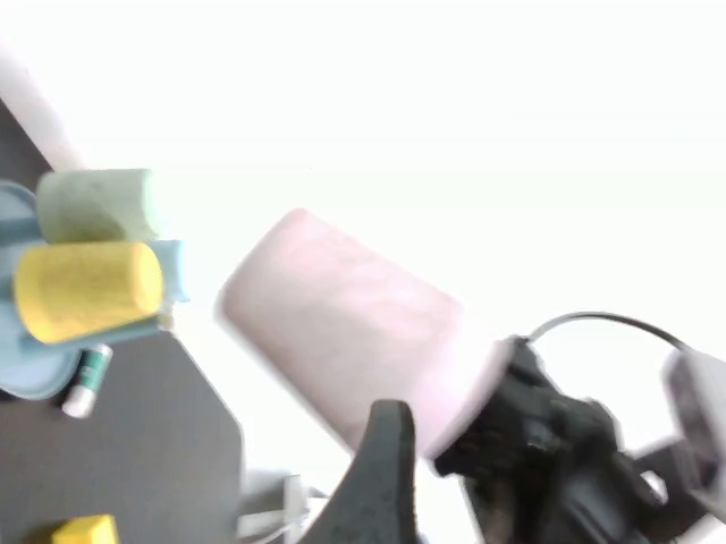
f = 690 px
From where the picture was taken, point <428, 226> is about 29 inches away.
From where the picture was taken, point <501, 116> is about 25 inches away.
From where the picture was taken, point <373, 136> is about 26 inches away.
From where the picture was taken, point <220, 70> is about 24 inches away.
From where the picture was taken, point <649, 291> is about 31 inches away.
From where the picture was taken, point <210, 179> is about 27 inches away.
